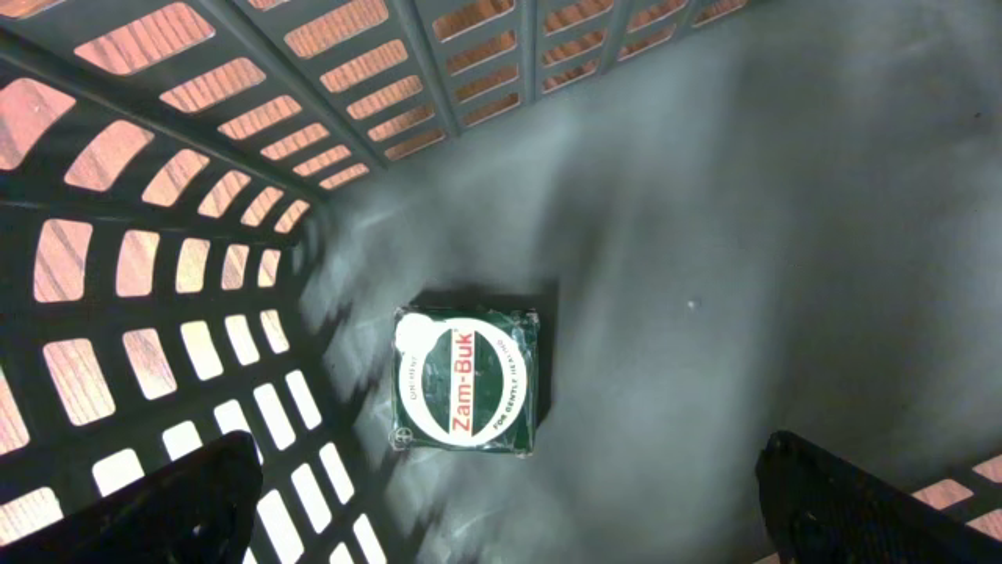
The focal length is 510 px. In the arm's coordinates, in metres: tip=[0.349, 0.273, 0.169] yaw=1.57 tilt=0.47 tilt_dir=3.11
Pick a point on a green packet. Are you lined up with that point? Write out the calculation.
Green packet: pixel (464, 350)
Where the gripper would land: (496, 363)
Offset right in the picture ≈ -0.014 m
Offset up in the picture ≈ 0.005 m
Picture right, in the arm's axes = (cos(yaw), sin(yaw)) = (cos(1.57), sin(1.57)) = (0.001, 1.000)
Picture up, in the arm's axes = (-sin(yaw), cos(yaw)) = (-1.000, 0.001)
Move = offset right × picture right + offset up × picture up = -0.014 × (0.001, 1.000) + 0.005 × (-1.000, 0.001) = (-0.005, -0.014) m
New position = tip + move = (0.349, 0.273) + (-0.005, -0.014) = (0.344, 0.259) m
Distance to move = √((-0.005)² + (-0.014)²) = 0.015 m
Lined up (within 0.02 m)? 0.015 < 0.02, so yes
